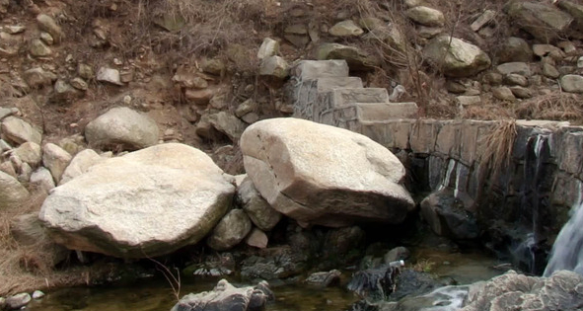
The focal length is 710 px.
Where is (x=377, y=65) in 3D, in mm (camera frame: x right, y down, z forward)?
(1223, -1276, 10012)

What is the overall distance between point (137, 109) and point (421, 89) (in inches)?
161

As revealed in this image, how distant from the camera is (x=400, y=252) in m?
6.15

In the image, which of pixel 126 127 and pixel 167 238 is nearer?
pixel 167 238

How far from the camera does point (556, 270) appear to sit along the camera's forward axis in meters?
4.55

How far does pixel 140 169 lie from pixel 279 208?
1.35 metres

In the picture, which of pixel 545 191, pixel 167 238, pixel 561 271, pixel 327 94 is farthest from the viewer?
pixel 327 94

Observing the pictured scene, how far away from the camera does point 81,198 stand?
624cm

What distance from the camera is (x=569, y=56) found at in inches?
392

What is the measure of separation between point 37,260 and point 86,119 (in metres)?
3.76

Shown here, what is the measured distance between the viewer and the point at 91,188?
6357 millimetres

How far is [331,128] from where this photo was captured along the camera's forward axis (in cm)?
665

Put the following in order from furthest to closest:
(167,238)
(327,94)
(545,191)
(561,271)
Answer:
(327,94) → (167,238) → (545,191) → (561,271)

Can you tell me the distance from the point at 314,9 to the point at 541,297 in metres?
8.00

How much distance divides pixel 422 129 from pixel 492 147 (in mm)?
1655

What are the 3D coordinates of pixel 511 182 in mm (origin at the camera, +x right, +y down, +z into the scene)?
(1800, 218, 5646)

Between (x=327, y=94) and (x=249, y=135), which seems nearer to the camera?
(x=249, y=135)

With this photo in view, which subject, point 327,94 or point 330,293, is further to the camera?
point 327,94

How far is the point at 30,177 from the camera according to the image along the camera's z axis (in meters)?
8.31

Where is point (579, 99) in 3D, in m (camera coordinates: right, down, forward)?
(3.88, -0.76, 9.23)

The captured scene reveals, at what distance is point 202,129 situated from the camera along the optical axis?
10142 millimetres

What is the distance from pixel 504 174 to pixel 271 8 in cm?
636

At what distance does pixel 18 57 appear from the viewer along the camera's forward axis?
1058 cm
